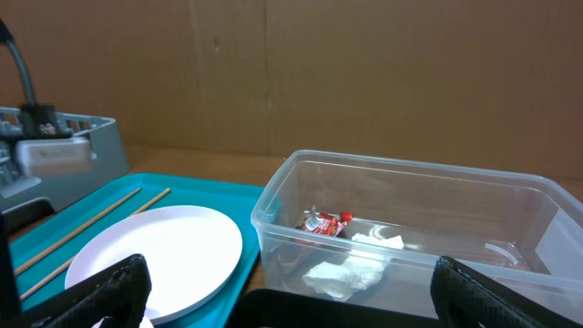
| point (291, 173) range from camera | 37.7cm. |
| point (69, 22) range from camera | 60.8cm. |
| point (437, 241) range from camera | 38.4cm. |
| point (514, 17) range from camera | 46.1cm. |
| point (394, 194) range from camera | 40.0cm. |
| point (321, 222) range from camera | 40.4cm. |
